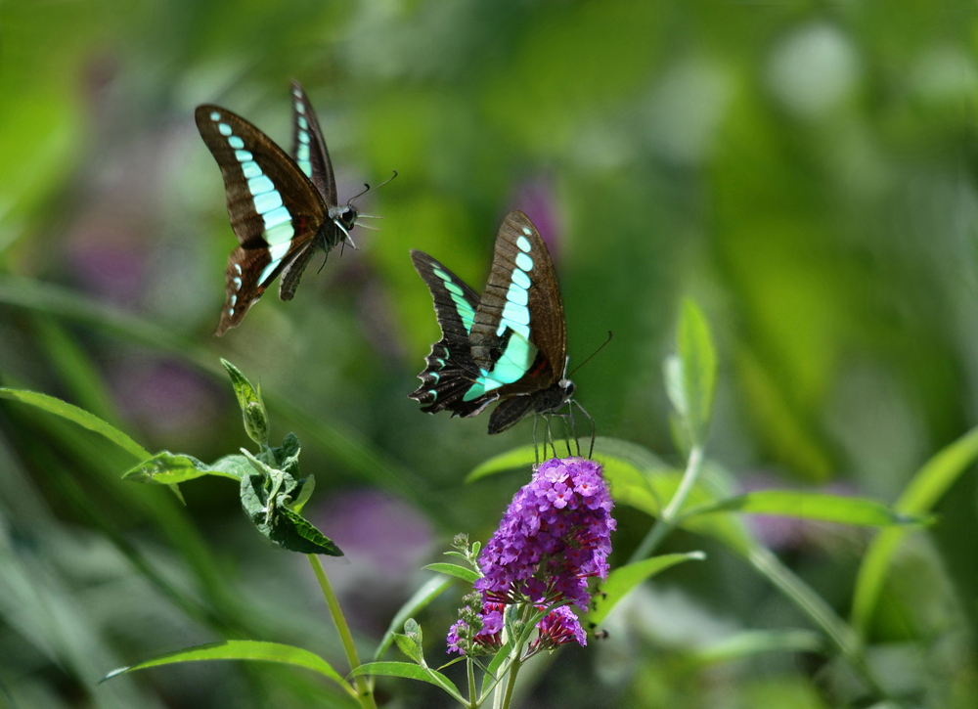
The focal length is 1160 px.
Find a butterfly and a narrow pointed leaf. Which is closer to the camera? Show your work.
Butterfly: at (274, 202), depth ~ 26.3 cm
Narrow pointed leaf: at (243, 654), depth ~ 22.1 cm
Compare the depths: 22.1 < 26.3
Answer: narrow pointed leaf
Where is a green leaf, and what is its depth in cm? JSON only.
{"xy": [640, 486], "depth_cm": 27.0}
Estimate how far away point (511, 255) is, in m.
0.246
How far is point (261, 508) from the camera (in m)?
0.203
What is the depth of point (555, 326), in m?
0.254
